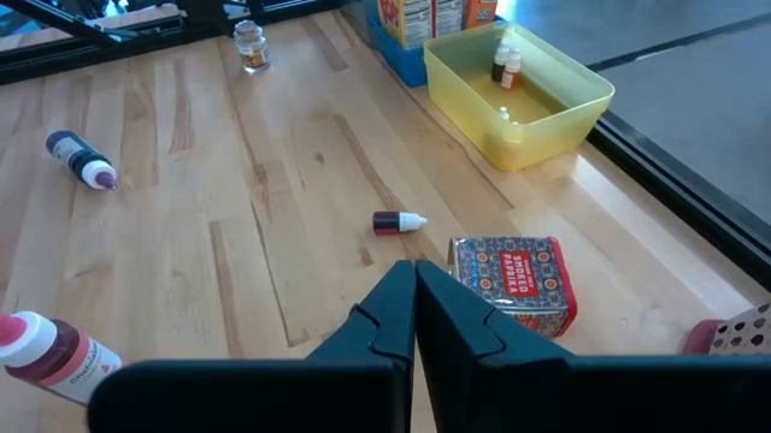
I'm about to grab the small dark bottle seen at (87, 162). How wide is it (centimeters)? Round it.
3 centimeters.
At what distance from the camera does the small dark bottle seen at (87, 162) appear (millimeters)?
399 millimeters.
